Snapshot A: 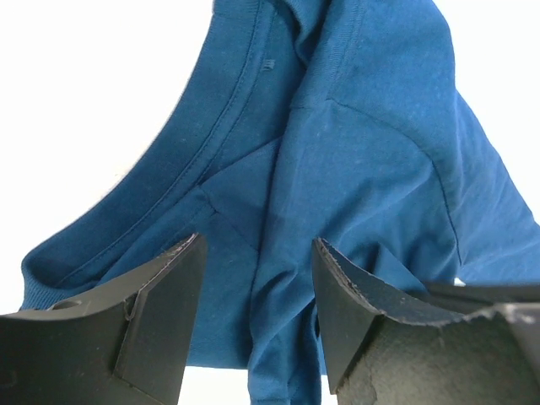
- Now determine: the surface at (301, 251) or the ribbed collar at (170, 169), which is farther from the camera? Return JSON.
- {"answer": "surface at (301, 251)"}
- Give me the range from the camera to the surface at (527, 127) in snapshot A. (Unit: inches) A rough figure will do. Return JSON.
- {"answer_in": 11}
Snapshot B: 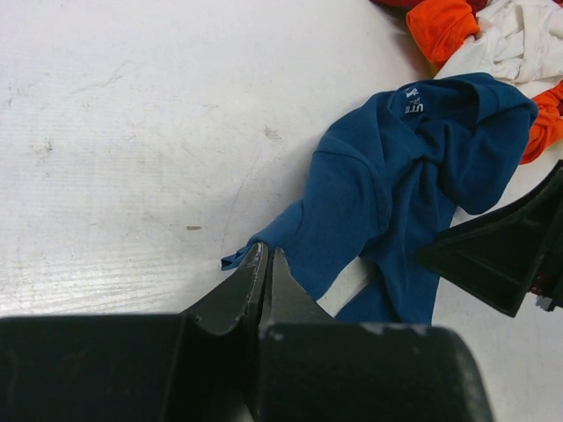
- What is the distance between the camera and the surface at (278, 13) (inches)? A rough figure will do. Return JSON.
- {"answer_in": 16}
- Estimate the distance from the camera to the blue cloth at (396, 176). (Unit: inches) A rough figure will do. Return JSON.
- {"answer_in": 13}
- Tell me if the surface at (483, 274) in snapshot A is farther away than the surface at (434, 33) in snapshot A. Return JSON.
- {"answer": true}
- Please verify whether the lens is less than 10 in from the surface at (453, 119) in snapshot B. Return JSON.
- {"answer": false}
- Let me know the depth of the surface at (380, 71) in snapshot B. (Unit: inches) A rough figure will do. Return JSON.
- {"answer_in": 18}
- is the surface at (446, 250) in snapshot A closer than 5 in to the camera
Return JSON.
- {"answer": false}
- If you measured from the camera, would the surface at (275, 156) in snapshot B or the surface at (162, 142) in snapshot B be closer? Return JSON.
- {"answer": "surface at (162, 142) in snapshot B"}
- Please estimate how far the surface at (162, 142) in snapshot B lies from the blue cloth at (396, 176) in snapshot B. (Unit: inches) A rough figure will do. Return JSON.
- {"answer_in": 9}
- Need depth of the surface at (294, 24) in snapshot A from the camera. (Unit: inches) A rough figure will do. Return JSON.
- {"answer_in": 5}
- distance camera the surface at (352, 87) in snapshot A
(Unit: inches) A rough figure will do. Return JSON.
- {"answer_in": 6}
